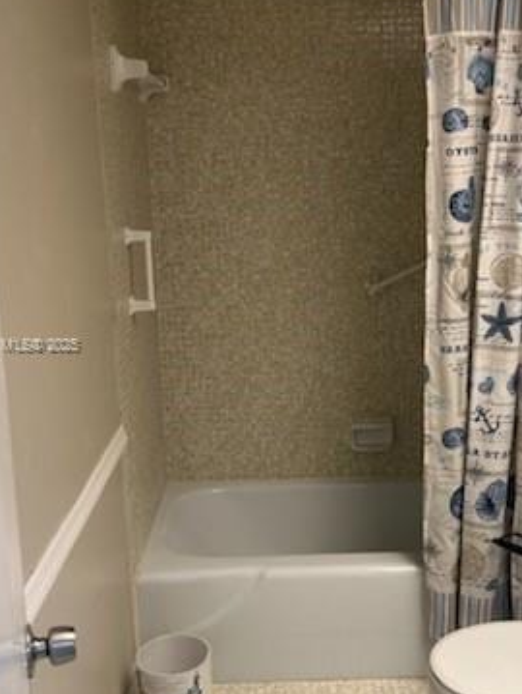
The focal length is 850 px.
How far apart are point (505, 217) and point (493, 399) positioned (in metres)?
0.52

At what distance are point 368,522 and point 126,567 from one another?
1.16 meters

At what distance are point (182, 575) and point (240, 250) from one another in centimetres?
121

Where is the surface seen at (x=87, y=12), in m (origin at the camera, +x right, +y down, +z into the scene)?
(-0.44, -0.87, 2.23)

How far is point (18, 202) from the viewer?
1628 mm

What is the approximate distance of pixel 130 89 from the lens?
276cm

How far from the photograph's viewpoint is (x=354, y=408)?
3310 mm

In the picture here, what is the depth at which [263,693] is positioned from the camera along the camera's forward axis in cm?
267

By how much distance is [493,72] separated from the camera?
90.6 inches

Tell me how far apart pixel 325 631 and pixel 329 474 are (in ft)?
2.60

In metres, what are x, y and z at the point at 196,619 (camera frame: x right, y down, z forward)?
(-0.20, 0.85, 2.67)

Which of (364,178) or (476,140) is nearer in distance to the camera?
(476,140)

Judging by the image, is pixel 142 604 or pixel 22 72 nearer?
pixel 22 72

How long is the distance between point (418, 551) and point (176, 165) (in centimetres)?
167

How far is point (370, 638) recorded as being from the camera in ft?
8.80

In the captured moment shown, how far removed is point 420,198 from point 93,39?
1.38 metres

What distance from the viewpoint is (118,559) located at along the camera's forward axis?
7.96ft

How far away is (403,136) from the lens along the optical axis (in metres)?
3.11

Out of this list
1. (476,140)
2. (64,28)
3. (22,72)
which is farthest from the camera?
(476,140)

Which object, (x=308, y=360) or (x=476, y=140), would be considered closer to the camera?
(x=476, y=140)

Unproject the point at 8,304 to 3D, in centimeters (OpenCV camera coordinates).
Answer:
(-45, -8, 155)

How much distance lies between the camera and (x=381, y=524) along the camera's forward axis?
3342mm

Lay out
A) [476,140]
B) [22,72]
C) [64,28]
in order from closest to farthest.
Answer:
1. [22,72]
2. [64,28]
3. [476,140]
